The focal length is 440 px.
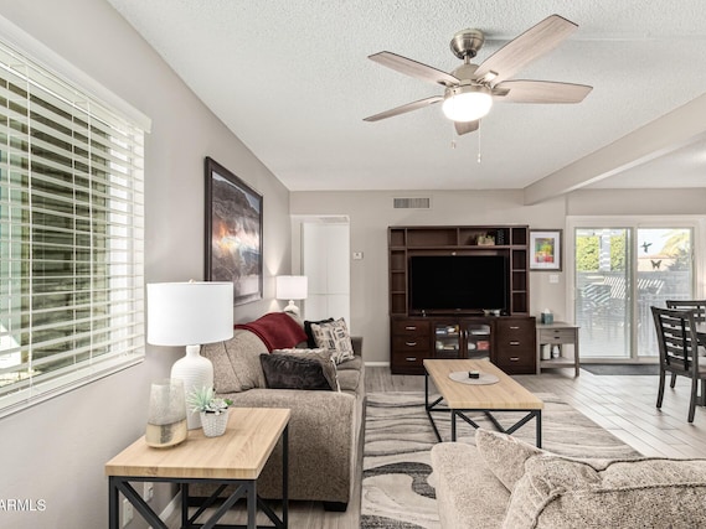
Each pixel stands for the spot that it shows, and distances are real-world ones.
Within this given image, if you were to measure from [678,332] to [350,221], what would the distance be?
3868 millimetres

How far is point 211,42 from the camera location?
2114 millimetres

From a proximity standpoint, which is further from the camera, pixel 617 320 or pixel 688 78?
pixel 617 320

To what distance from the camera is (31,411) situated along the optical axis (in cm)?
140

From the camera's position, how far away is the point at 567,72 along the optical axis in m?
2.43

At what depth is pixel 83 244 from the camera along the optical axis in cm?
173

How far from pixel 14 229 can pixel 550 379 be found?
544 centimetres

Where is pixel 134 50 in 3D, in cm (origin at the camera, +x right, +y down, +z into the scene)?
(-101, -99, 202)

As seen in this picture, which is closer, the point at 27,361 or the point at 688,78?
the point at 27,361

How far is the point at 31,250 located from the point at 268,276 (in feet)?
11.0

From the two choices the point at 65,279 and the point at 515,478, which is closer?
the point at 515,478

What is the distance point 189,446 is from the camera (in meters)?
1.72

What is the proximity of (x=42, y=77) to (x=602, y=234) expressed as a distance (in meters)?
6.51

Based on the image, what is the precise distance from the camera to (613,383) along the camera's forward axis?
511 cm

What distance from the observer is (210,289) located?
190 cm

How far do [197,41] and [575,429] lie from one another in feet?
12.7

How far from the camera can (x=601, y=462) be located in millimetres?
945

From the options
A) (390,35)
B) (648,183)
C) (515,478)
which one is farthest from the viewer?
(648,183)

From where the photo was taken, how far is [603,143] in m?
3.81

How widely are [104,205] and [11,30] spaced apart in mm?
713

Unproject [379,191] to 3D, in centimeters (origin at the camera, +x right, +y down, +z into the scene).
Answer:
(36, -102, 608)

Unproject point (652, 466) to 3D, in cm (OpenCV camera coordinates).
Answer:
(62, 42, 90)

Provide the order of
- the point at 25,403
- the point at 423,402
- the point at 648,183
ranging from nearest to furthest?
the point at 25,403, the point at 423,402, the point at 648,183
